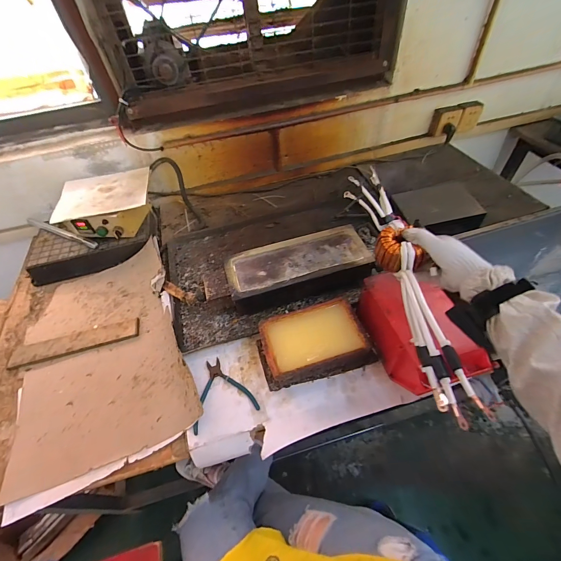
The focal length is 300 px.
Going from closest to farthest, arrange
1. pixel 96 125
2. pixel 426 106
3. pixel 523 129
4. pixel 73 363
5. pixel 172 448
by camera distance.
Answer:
pixel 172 448
pixel 73 363
pixel 96 125
pixel 426 106
pixel 523 129

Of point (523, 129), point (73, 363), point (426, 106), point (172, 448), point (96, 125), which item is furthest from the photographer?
point (523, 129)

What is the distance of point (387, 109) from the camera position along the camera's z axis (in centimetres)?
104.9

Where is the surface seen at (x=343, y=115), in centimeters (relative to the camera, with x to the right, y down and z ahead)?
(22.0, -57.1, 102.6)

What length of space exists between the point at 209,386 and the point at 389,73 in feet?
3.60

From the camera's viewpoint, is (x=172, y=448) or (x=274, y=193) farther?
(x=274, y=193)

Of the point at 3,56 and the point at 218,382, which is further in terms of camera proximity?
the point at 3,56

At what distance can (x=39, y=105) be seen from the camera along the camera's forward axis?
85.2 centimetres

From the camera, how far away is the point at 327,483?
3.869ft

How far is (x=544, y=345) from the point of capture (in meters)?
0.34

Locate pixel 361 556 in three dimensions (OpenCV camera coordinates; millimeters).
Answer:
(119, 404, 434)

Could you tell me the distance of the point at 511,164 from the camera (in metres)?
1.39

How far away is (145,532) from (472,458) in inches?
53.73

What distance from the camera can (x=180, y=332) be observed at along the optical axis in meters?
0.71

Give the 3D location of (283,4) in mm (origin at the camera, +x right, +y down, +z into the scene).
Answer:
(11, -907, 974)

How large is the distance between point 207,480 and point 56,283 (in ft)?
2.63

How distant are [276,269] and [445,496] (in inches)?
46.97

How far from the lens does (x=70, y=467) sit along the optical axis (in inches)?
22.56

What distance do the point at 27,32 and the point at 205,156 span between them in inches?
19.91

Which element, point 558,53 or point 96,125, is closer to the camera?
point 96,125

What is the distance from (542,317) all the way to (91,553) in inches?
61.05

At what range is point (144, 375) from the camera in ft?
2.20

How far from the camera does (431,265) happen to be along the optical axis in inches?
19.34
